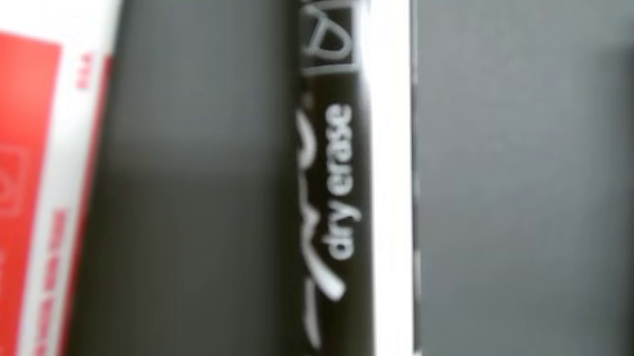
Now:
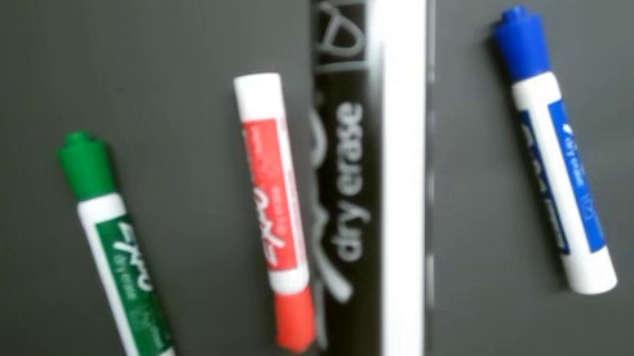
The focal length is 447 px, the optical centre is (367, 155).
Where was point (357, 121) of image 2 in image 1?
moved
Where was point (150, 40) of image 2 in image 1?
out of view
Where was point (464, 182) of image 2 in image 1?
[495, 345]
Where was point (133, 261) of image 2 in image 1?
out of view
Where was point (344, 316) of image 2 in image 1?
on the gripper
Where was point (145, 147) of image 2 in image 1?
out of view
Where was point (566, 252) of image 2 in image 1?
out of view
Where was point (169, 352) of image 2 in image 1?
out of view
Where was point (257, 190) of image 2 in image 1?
out of view
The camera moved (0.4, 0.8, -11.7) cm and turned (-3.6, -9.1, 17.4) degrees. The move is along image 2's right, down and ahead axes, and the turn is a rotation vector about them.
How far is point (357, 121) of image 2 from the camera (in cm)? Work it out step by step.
Match in image 1: it moved, so can't triangulate
Estimated depth ≈ 6.0 cm
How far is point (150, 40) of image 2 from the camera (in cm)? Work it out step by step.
Match in image 1: out of view, so can't triangulate
Estimated depth ≈ 19.7 cm
